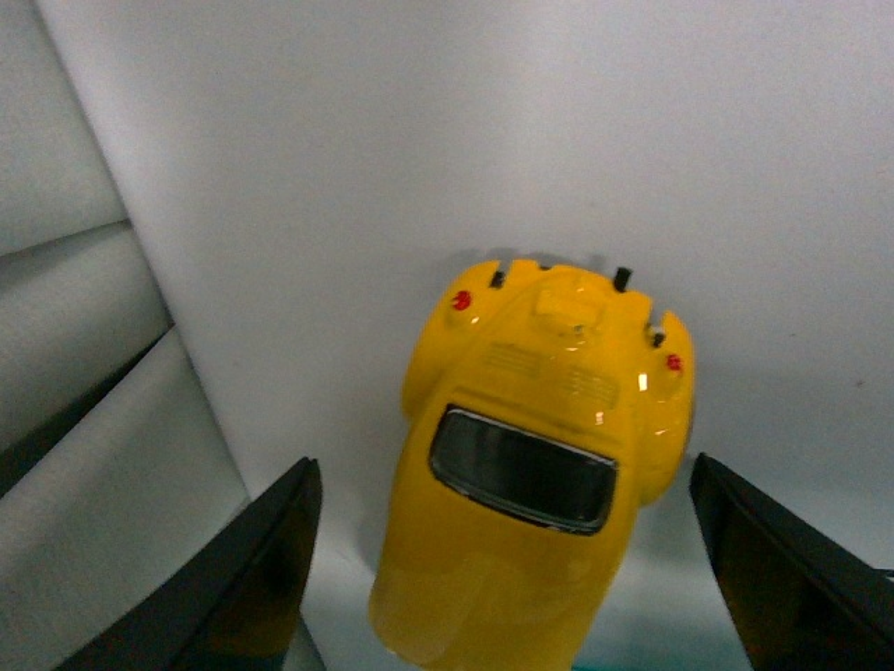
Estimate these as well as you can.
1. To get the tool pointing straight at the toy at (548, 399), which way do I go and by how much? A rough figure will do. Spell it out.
right zero inches, up one inch
